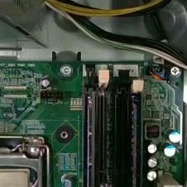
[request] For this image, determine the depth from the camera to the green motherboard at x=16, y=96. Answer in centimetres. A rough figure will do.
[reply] Looks like 22 centimetres.
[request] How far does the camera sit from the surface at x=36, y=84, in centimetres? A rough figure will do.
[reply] Depth: 22 centimetres.
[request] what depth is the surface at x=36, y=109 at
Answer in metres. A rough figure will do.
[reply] 0.22 metres.
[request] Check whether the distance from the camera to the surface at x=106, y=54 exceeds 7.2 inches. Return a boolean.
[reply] true
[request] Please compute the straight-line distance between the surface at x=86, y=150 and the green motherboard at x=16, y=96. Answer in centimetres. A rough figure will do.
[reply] ~6 centimetres
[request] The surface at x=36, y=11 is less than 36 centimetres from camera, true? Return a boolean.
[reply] true
